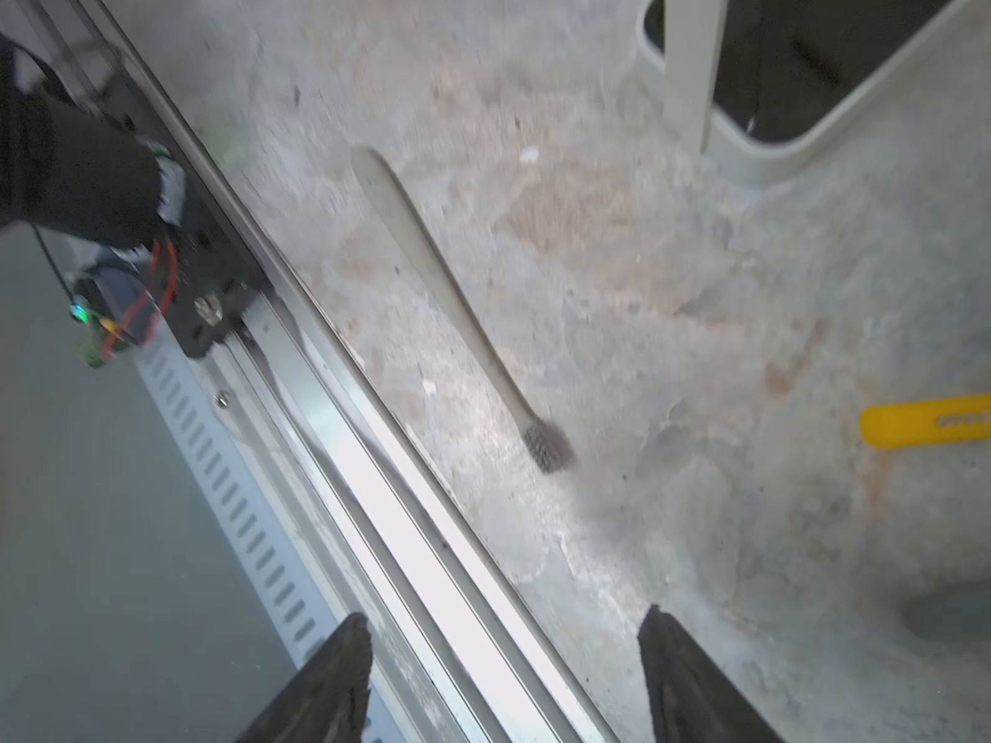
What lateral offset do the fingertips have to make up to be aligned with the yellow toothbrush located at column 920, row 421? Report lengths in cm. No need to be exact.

Right: 13 cm

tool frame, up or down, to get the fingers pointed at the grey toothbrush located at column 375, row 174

Up

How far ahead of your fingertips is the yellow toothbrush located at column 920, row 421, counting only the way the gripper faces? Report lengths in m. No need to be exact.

0.06 m

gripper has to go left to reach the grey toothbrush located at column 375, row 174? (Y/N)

Y

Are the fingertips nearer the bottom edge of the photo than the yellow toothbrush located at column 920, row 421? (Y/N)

Y

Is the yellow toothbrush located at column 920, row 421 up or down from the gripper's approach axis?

Up

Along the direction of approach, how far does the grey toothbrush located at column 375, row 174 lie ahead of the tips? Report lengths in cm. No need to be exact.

19 cm

